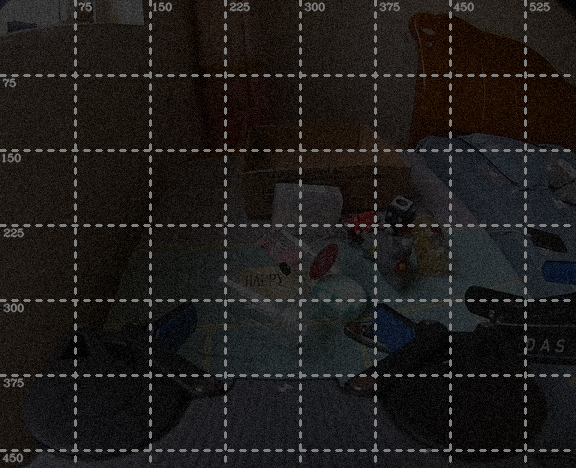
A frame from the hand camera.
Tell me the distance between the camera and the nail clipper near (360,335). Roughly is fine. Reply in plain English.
Looks like 241 mm.

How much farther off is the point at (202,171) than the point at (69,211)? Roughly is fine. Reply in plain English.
About 252 mm.

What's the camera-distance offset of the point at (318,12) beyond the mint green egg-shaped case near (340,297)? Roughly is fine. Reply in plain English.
Just about 579 mm.

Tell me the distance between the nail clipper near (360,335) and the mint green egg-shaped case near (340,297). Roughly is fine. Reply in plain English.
roughly 43 mm

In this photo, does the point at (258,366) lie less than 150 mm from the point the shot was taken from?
no

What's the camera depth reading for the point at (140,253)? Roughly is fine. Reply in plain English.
That's 348 mm.

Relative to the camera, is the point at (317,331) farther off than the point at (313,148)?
no

